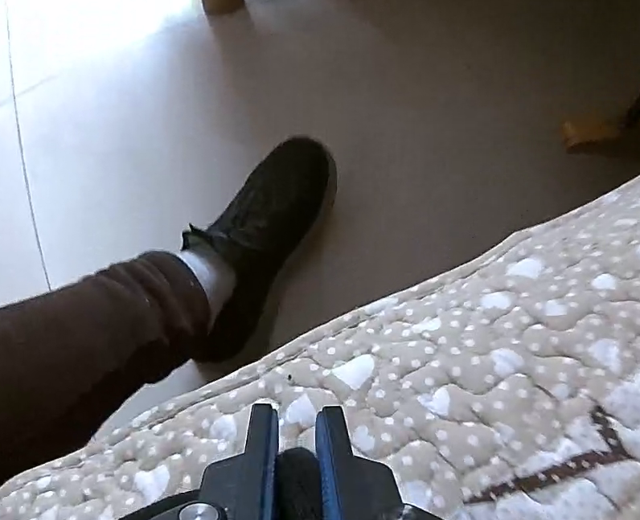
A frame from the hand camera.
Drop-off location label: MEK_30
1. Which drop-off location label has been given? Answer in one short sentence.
The drop-off location label is MEK_30.
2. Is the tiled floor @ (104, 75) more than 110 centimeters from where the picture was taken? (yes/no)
no
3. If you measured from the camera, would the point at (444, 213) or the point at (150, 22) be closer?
point at (444, 213)
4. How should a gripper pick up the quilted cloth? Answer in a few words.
Pinch it gently by an edge
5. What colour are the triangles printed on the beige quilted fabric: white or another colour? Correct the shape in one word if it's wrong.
Hearts
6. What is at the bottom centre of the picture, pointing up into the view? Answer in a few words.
Black gripper jaws
